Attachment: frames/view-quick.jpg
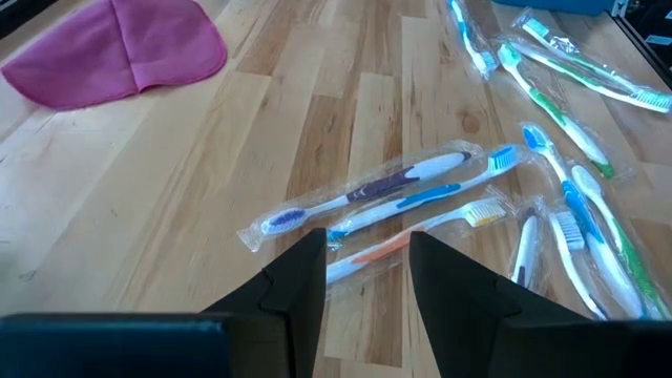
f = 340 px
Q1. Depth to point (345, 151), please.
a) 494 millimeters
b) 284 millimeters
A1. b

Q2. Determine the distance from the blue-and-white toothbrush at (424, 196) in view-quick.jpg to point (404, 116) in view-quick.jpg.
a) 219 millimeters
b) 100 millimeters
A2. b

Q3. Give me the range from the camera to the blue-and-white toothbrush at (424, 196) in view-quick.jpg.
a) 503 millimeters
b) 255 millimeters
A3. b

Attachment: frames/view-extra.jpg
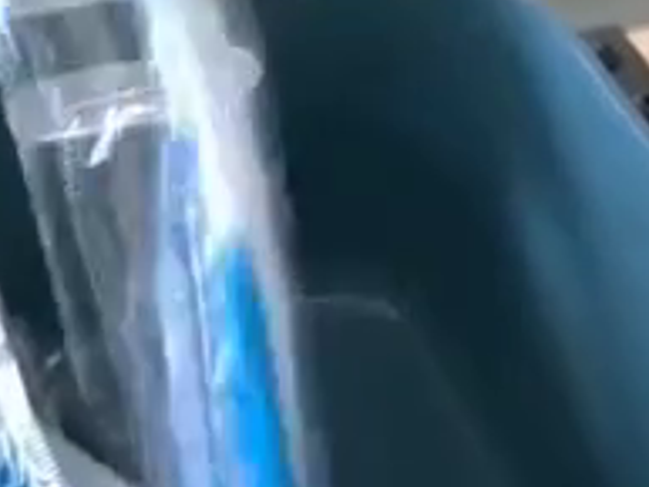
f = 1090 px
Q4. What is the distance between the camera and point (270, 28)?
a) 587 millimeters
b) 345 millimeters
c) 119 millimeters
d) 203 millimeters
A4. d

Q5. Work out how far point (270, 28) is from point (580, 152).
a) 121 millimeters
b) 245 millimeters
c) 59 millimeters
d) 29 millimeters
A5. c

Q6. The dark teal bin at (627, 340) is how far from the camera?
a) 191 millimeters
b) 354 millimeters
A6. a

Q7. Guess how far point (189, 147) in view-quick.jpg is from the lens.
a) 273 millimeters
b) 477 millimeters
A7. a

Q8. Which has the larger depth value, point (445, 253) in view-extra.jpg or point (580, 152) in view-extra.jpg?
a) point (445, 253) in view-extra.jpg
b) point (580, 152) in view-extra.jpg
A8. a

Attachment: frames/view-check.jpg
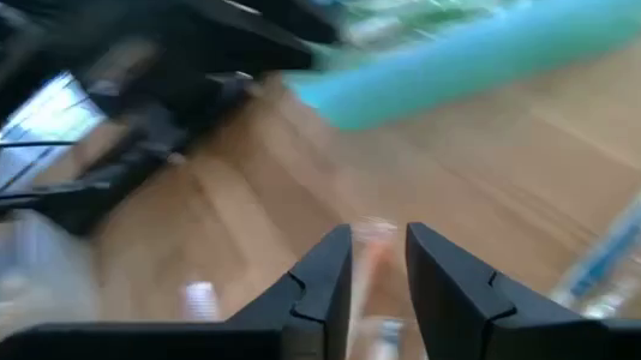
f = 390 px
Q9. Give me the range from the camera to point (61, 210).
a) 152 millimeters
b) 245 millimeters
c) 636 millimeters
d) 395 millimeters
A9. d

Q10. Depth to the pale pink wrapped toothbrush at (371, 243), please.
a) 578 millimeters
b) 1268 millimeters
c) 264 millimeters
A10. c

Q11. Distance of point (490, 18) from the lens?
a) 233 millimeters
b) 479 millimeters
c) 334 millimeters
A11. a

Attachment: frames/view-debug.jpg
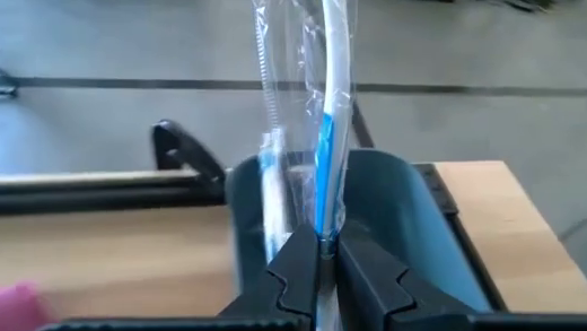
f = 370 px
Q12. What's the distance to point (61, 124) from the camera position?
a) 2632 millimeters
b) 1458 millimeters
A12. b

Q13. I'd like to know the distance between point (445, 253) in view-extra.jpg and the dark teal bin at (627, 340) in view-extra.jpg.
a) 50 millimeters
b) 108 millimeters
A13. a

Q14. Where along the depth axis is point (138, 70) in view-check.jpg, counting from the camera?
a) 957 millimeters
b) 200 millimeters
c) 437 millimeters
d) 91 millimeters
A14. b

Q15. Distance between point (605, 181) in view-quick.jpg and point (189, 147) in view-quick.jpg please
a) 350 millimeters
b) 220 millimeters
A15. a

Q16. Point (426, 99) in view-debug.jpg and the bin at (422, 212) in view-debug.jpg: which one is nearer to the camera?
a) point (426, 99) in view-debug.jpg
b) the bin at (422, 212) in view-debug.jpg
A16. b

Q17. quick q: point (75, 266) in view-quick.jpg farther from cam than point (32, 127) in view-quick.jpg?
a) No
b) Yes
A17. a

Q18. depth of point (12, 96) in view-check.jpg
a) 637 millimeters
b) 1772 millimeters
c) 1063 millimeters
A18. a

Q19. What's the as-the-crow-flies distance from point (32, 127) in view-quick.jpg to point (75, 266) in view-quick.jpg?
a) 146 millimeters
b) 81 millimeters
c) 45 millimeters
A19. a

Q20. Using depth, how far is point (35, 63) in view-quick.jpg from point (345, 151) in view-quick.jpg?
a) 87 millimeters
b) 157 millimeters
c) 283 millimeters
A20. c

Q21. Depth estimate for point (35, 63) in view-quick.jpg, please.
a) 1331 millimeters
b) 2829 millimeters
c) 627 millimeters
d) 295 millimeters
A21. d

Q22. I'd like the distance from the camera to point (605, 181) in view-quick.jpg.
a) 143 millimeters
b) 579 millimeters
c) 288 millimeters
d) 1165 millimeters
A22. c

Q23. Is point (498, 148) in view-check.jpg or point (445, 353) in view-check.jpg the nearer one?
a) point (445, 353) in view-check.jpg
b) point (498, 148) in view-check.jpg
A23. a

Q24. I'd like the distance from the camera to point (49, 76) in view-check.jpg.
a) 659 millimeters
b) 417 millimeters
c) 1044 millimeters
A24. a

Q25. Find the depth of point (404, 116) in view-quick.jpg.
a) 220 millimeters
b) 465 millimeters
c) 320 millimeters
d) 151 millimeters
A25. c

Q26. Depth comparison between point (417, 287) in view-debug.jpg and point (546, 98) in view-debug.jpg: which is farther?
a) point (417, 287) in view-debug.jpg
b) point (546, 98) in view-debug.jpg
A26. b

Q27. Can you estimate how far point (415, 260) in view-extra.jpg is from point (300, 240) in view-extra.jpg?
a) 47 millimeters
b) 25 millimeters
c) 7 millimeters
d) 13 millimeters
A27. b

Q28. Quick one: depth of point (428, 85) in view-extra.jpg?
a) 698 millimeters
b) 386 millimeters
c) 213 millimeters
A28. c

